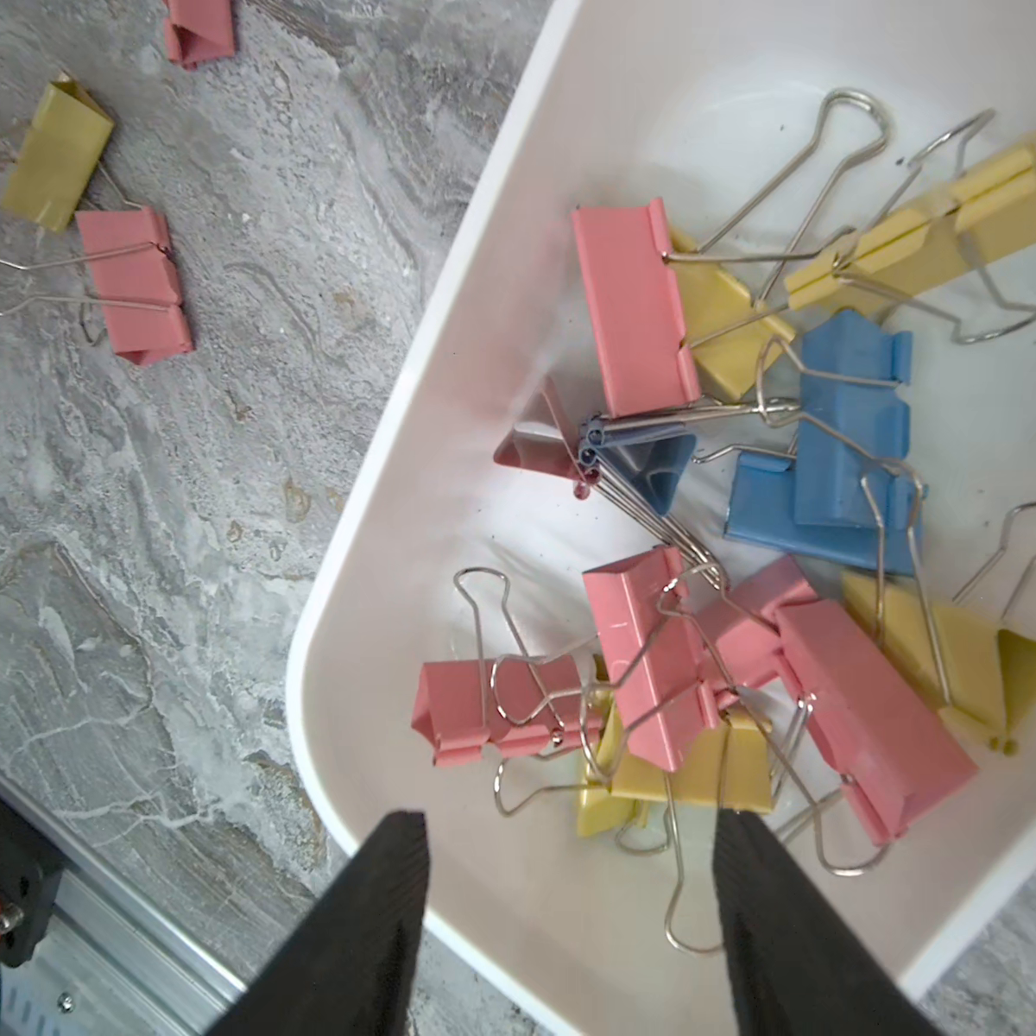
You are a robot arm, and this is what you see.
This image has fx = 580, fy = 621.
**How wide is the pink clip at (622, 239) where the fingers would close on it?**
2.4cm

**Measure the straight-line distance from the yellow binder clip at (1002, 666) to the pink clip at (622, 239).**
13.3cm

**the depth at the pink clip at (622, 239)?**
14.7cm

